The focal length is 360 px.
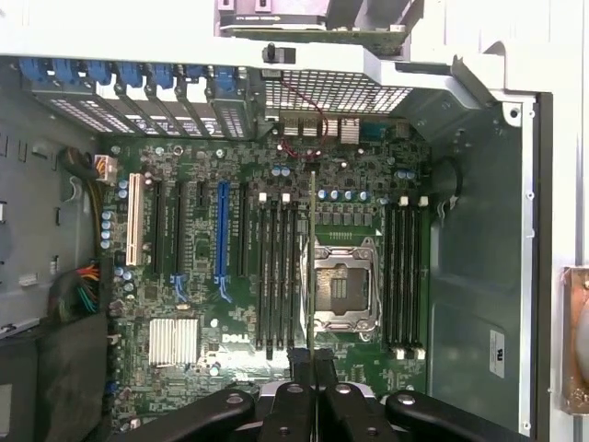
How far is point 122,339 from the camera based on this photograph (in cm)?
34.4

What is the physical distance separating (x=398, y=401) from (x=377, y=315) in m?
0.274

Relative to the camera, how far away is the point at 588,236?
0.390 m

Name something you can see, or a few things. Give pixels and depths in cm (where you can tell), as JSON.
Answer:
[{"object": "green motherboard", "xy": [184, 276], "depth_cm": 34.8}, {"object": "silver chip socket", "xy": [344, 286], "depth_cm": 35.7}, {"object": "ram", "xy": [313, 267]}]

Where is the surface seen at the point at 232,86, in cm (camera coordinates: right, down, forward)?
(-4.1, -9.2, 23.9)

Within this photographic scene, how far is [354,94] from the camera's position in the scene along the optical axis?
0.930 ft

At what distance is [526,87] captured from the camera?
21.9cm

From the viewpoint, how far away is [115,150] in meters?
0.348

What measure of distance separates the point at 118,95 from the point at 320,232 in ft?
0.682

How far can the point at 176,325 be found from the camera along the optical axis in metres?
0.341

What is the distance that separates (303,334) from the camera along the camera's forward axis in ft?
1.160

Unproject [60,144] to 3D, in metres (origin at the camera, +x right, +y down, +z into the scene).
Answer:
(-0.187, -0.065, 0.287)

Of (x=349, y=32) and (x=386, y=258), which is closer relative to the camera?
(x=349, y=32)

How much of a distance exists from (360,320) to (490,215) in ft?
0.515

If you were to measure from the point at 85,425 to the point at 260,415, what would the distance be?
276 mm

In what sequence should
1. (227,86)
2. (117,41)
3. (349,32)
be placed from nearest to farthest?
(117,41), (227,86), (349,32)

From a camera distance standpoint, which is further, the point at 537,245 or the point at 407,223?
the point at 407,223

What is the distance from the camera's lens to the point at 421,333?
360mm
